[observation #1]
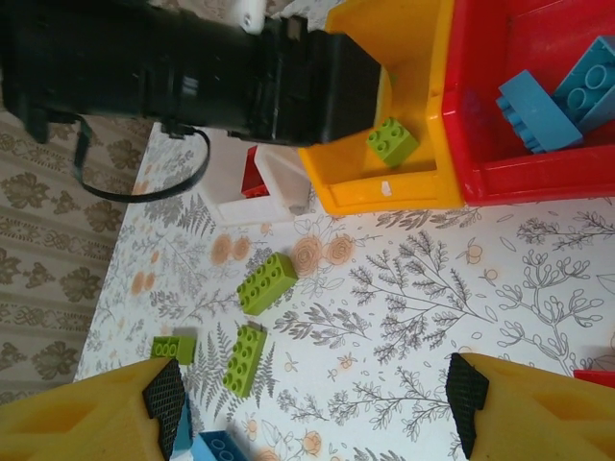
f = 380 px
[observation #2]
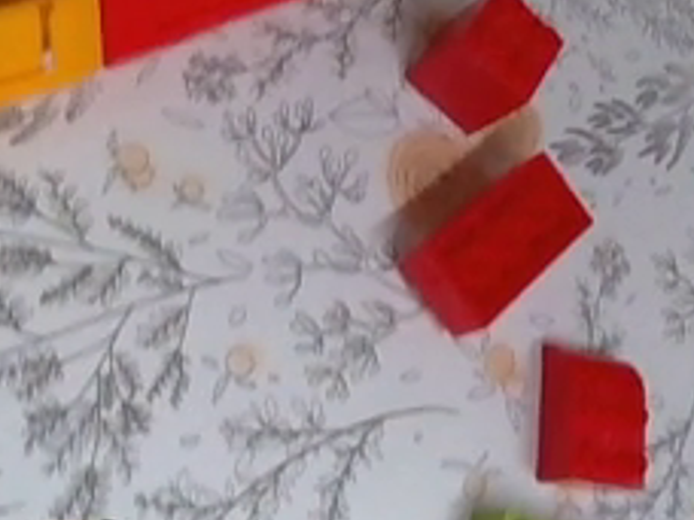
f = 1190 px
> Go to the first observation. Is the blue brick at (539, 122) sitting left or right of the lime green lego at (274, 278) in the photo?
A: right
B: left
A
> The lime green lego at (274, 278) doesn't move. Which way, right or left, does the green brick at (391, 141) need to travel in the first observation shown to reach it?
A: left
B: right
A
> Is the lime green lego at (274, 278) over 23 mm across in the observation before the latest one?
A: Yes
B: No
A
